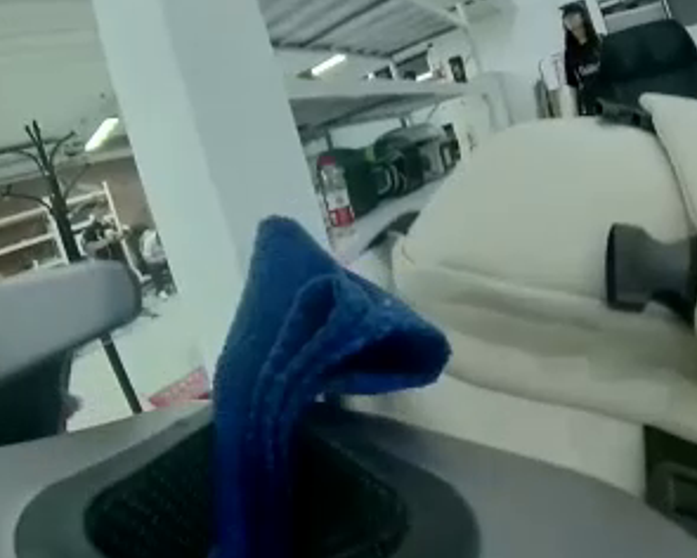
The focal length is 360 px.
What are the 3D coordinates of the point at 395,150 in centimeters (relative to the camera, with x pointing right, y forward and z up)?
(20.3, 139.4, 50.7)

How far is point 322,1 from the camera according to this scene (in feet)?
3.650

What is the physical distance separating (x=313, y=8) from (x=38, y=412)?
1532 millimetres

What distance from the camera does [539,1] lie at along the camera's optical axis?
12.689 ft

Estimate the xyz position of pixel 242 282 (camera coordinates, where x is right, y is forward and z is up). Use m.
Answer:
(-0.156, 0.516, -0.008)

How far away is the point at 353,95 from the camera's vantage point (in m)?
0.902

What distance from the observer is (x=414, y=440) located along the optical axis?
8.7 centimetres

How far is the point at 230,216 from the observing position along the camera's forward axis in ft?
1.607

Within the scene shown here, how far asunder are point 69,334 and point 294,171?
0.557m

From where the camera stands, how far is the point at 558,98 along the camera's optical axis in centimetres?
423.7

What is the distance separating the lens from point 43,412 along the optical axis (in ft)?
0.312

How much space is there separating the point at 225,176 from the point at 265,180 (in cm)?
7.9

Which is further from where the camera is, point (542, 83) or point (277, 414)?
point (542, 83)

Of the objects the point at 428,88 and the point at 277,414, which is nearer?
the point at 277,414

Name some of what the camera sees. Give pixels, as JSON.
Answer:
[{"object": "blue cloth", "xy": [308, 336]}]

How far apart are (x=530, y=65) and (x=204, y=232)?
217.73 inches

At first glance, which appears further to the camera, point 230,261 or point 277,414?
point 230,261

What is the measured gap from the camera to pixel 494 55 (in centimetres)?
455.6
